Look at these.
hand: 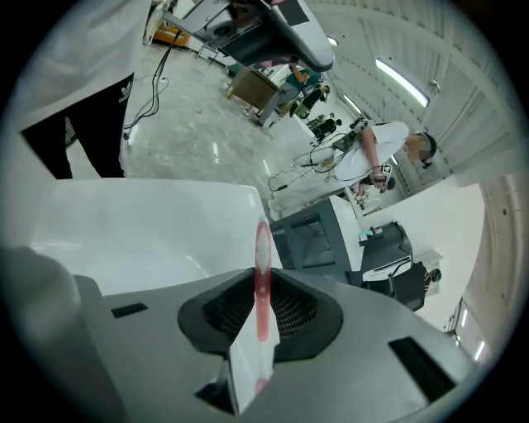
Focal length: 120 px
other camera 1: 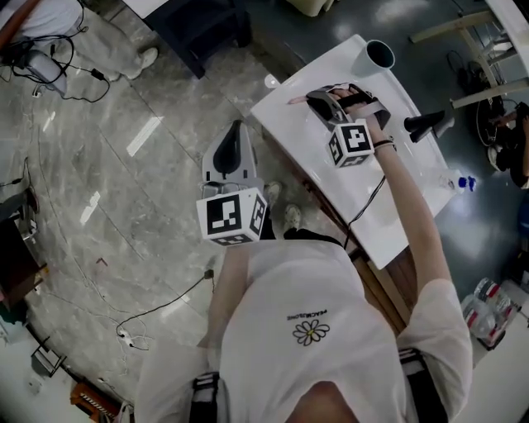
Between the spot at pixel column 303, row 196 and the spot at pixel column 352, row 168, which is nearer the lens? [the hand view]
the spot at pixel column 352, row 168

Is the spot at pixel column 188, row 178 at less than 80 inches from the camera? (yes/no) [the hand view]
yes

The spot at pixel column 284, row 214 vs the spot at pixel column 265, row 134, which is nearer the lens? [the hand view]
the spot at pixel column 284, row 214

